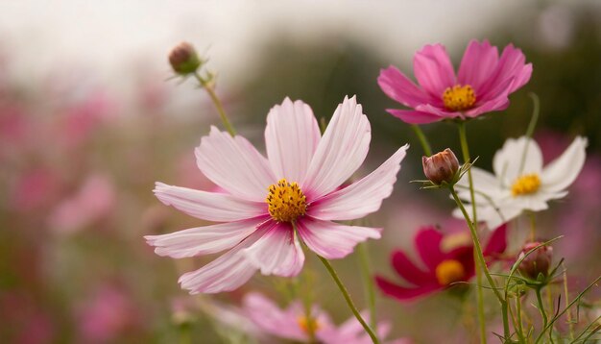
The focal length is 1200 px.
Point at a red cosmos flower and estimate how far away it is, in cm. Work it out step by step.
Pixel: (458, 88)
Endpoints: (387, 94), (531, 67)
Size in pixels = sqrt((531 - 387)**2 + (94 - 67)**2) = 147 px
Real size ~ 5.4 cm
Distance = focal length * real size / size in pixels = 1200 * 5.4 / 147 = 44.1 cm
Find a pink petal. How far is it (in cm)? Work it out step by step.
Pixel: (204, 238)
Endpoints: (149, 244), (268, 218)
Size in pixels = sqrt((268 - 149)**2 + (244 - 218)**2) = 122 px
Real size ~ 3.9 cm
Distance = focal length * real size / size in pixels = 1200 * 3.9 / 122 = 38.4 cm
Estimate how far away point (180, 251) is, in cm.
37.8
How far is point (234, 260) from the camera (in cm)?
37.7
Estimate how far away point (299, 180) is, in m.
0.42
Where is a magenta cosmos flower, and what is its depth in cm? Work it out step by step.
Pixel: (278, 197)
Endpoints: (159, 255), (405, 145)
Size in pixels = sqrt((405 - 159)**2 + (255 - 145)**2) = 269 px
Real size ~ 8.9 cm
Distance = focal length * real size / size in pixels = 1200 * 8.9 / 269 = 39.7 cm
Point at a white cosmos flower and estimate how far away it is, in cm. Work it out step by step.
Pixel: (520, 181)
Endpoints: (453, 211), (585, 153)
Size in pixels = sqrt((585 - 453)**2 + (211 - 153)**2) = 144 px
Real size ~ 5.8 cm
Distance = focal length * real size / size in pixels = 1200 * 5.8 / 144 = 48.3 cm
